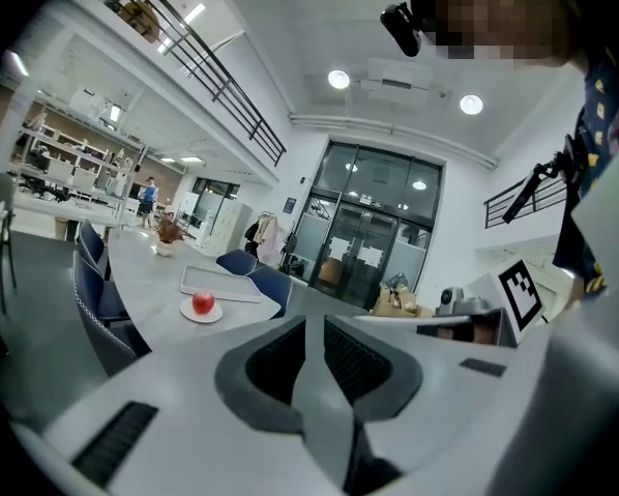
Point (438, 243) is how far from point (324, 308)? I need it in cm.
I get 291.8 cm.
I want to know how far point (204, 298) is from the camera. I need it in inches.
Somewhere near 18.2 in.
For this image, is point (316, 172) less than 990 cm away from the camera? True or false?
True.
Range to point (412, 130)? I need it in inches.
Somewhere near 114.9 in.
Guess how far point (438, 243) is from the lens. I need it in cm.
Around 294.2 cm.
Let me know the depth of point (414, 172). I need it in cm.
Somewhere near 351.8 cm.
